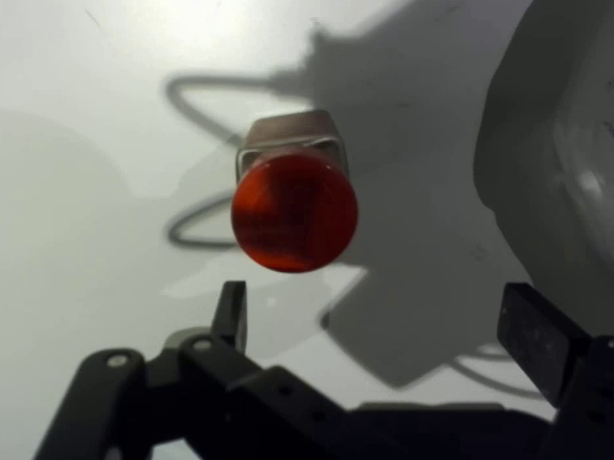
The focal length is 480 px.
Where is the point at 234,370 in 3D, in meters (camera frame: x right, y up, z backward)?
(-0.016, -0.031, -0.103)

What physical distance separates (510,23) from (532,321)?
16.5cm

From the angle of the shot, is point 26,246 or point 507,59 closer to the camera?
point 507,59

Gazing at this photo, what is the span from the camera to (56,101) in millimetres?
249

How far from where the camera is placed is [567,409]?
3.51 inches

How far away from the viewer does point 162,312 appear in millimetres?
302

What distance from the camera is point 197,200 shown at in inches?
10.72

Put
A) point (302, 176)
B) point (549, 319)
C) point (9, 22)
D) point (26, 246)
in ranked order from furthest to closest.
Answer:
1. point (26, 246)
2. point (9, 22)
3. point (302, 176)
4. point (549, 319)

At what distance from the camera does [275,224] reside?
0.532 ft

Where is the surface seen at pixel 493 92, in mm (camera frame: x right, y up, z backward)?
(96, 72, -253)

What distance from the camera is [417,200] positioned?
0.28 meters

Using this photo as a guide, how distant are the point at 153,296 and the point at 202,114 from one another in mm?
120

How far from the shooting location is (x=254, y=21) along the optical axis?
0.775 feet

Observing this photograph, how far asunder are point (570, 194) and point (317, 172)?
0.17 metres

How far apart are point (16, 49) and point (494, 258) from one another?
0.29 meters

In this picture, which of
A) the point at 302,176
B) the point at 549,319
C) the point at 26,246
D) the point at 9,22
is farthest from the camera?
the point at 26,246

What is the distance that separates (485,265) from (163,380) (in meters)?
0.23

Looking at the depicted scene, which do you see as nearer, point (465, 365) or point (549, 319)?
point (549, 319)

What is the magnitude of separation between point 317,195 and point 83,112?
0.533 ft

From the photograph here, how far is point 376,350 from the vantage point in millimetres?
317

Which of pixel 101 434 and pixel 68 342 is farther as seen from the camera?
pixel 68 342

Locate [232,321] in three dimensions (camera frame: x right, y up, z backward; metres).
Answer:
(-0.020, -0.025, -0.127)

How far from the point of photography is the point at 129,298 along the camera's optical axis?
297 millimetres
